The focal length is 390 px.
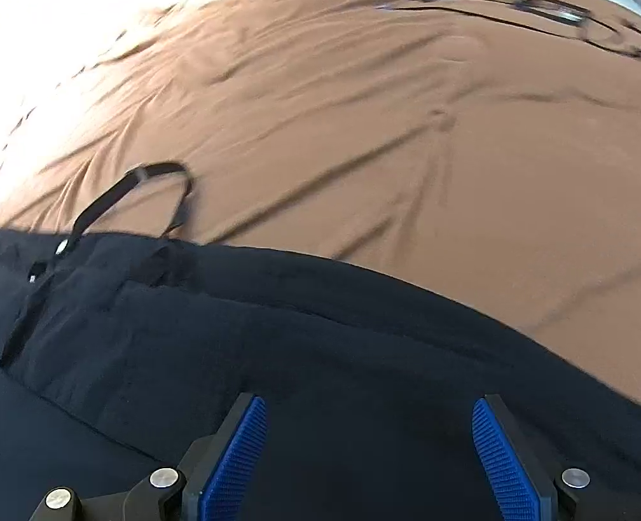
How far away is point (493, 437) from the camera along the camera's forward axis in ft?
0.28

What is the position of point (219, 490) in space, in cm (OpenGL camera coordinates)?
(-2.2, -4.7, -7.2)

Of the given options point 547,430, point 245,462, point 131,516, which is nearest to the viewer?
point 131,516

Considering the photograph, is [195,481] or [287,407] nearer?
[195,481]

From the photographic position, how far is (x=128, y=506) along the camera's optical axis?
2.43 inches

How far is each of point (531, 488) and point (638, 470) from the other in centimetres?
11.6

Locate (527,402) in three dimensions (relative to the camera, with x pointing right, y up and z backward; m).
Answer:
(0.087, -0.059, -0.146)

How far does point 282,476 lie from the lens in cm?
15.1

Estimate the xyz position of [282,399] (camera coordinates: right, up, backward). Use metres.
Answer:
(-0.018, -0.061, -0.172)

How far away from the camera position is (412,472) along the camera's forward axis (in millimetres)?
141

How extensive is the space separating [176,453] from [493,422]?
14.4cm

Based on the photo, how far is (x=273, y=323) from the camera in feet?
0.63

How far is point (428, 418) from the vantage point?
0.15 m

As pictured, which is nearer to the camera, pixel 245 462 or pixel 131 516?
pixel 131 516

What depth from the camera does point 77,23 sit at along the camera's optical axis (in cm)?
102.3

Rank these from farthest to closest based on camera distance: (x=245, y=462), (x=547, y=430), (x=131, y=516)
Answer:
(x=547, y=430)
(x=245, y=462)
(x=131, y=516)

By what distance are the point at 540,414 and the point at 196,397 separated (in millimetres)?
158

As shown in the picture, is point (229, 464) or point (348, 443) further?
point (348, 443)

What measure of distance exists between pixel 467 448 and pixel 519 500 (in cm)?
8.4

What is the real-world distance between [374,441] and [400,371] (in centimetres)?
3.2

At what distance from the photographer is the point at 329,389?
0.17 m

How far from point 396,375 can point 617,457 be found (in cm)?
10.8

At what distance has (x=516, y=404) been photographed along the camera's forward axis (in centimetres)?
14.7
